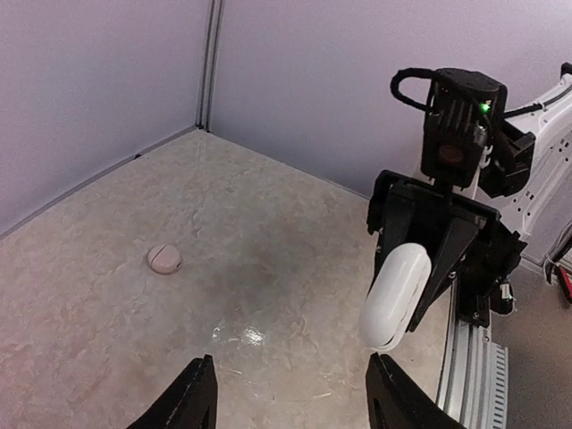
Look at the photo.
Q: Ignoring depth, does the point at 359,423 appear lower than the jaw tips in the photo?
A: Yes.
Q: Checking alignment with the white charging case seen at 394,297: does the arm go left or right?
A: Right.
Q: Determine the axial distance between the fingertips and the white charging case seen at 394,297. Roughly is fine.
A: Approx. 6 centimeters.
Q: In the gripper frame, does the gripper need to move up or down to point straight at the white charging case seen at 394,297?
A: Down.
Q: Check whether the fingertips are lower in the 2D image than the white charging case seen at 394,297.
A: Yes.
